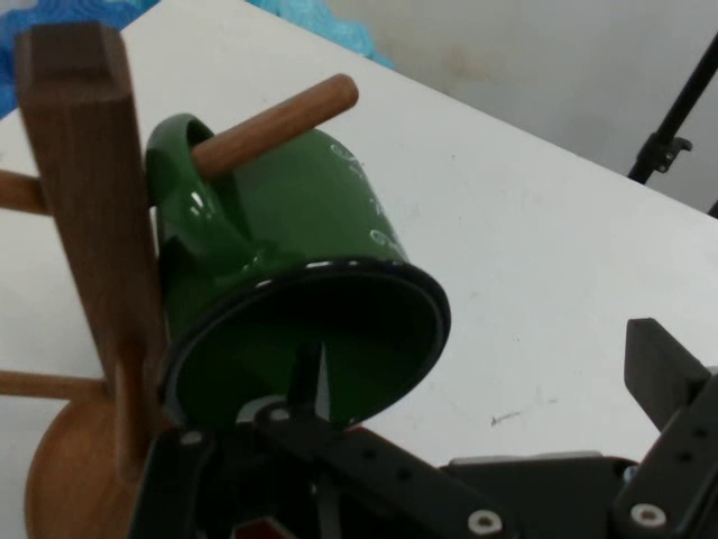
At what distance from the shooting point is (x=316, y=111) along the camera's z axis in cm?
16.8

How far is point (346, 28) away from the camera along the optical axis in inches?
29.67

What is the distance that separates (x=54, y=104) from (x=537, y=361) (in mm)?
394

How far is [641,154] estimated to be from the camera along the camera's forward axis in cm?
73.7

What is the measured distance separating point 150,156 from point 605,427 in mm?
373

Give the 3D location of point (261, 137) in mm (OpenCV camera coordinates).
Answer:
(-25, -33, 171)

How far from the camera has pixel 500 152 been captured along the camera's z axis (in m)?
0.585

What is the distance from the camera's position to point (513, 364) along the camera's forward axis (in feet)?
1.539

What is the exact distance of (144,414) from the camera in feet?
0.688

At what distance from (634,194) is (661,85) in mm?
472

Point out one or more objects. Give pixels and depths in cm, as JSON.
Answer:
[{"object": "slanted peg", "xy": [281, 118], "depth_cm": 16.9}]

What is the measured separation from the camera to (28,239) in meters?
0.483

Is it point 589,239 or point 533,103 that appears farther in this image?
point 533,103

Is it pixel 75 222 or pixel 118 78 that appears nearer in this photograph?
pixel 118 78

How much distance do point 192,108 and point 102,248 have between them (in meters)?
0.423

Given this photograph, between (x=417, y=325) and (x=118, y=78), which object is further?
(x=417, y=325)

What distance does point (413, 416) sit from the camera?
0.440 m

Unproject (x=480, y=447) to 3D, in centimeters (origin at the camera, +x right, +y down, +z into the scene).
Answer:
(7.7, 11.4, 43.3)
